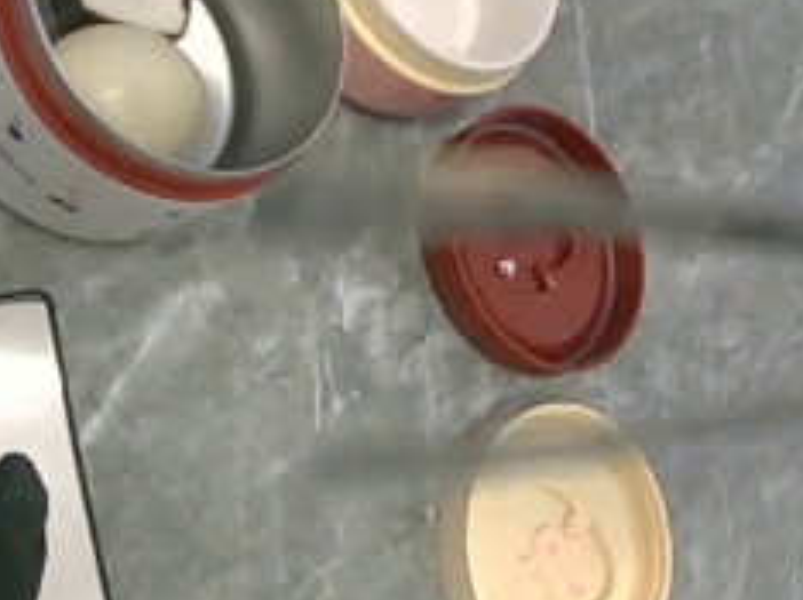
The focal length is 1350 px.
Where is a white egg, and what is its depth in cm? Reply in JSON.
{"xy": [132, 77], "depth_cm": 40.8}
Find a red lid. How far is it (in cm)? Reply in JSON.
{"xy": [543, 303], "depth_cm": 57.5}
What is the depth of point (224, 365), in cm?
47.8
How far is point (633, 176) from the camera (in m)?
0.646
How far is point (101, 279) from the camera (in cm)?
45.1
